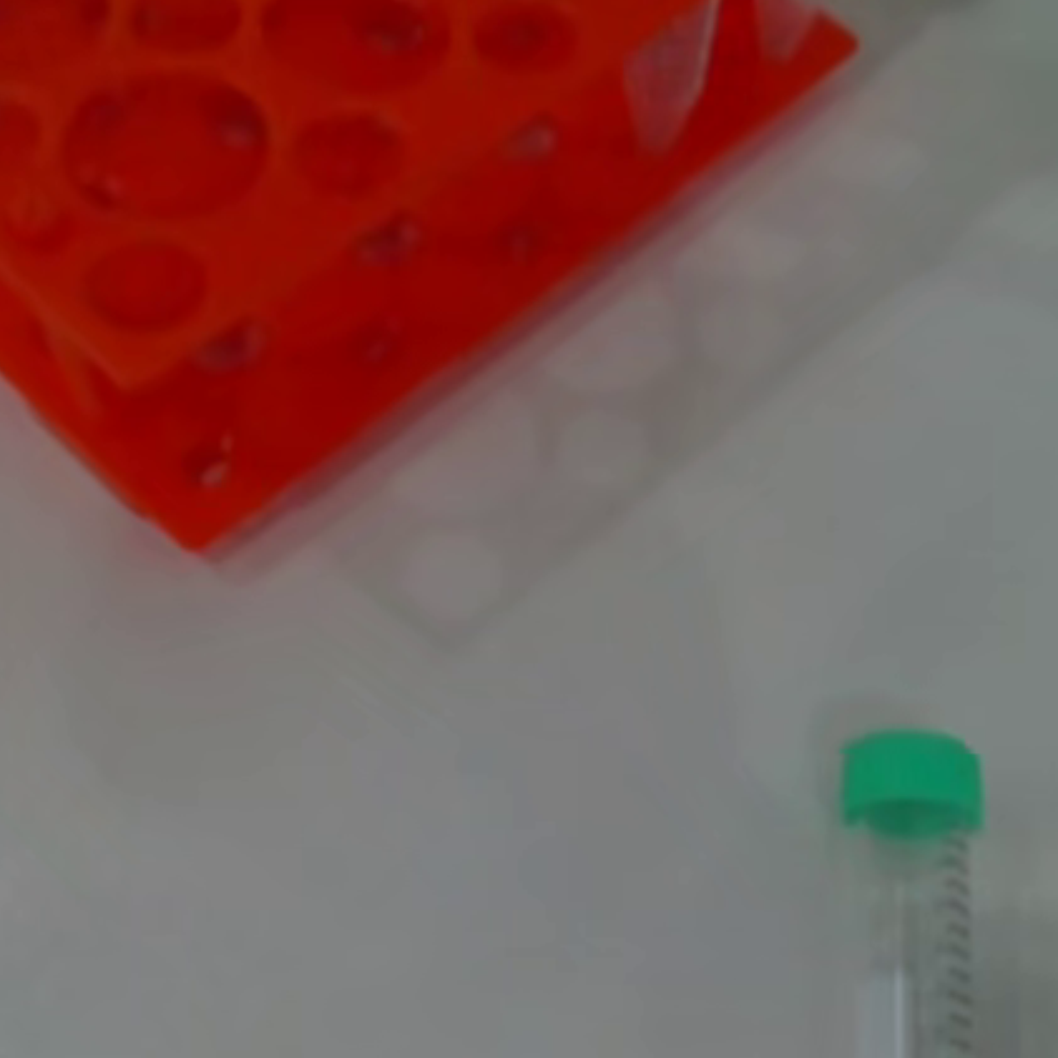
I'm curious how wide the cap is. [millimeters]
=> 24 mm
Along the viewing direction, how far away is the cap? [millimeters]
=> 256 mm
